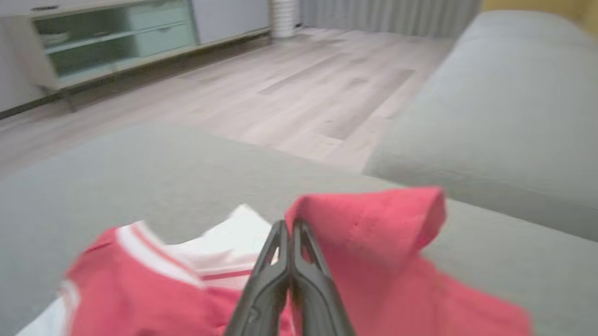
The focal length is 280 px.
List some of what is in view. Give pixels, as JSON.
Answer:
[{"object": "red cloth", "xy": [379, 229]}]

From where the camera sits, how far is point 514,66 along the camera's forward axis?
77.9cm

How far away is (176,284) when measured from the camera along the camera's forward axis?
15.5 cm

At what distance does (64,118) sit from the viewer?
60.76 inches

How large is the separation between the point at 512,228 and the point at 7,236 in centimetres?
51.7

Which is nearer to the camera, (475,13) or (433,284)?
(433,284)

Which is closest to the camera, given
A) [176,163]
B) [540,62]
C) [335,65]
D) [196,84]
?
[176,163]

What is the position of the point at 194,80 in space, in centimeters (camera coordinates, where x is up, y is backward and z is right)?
(60.7, -203.7, -73.3)

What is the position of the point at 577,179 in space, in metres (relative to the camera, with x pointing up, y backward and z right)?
(-0.015, -0.386, 0.380)

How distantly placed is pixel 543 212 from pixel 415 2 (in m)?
3.406

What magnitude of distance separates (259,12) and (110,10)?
1.304m

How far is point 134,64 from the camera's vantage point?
1838 millimetres

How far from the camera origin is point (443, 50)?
2621 millimetres

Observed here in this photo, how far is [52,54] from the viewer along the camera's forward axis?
61.50 inches

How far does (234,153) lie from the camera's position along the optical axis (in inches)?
16.21

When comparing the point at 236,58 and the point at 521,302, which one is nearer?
the point at 521,302

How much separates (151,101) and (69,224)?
1.645 meters

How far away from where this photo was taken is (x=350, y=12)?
11.589 ft
